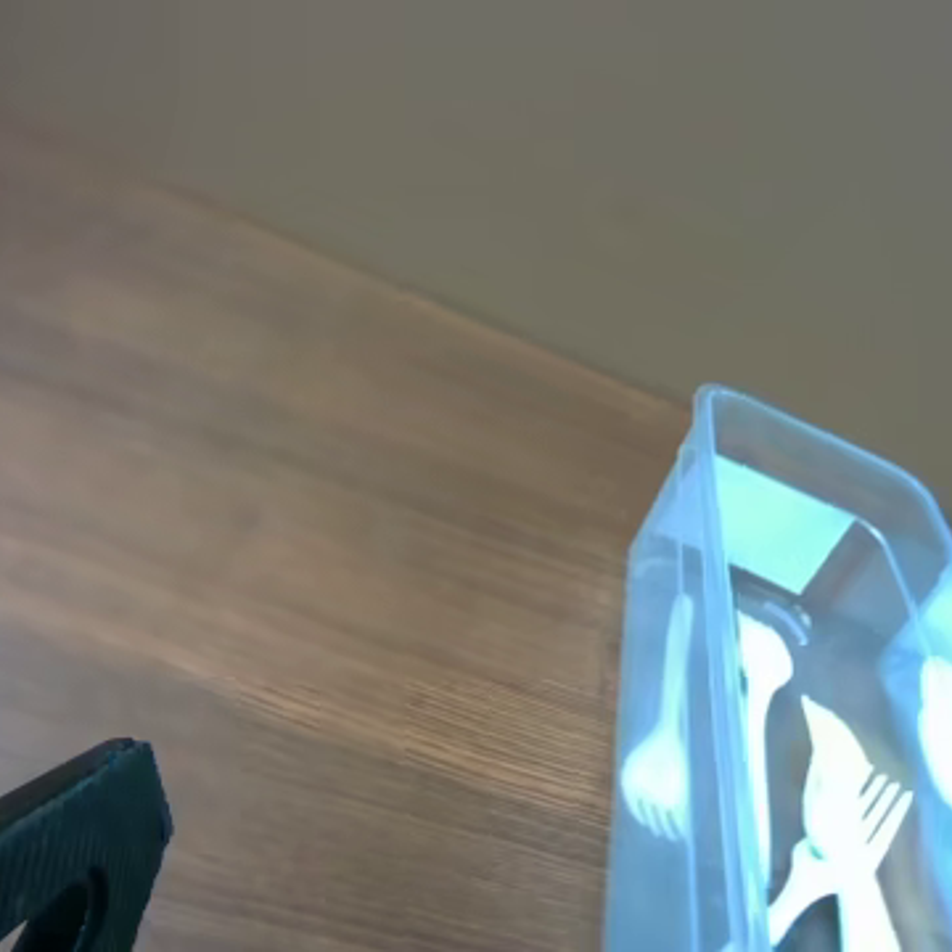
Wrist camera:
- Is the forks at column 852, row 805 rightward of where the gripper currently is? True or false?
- True.
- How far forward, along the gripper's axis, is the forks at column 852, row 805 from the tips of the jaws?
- Still 19.7 cm.
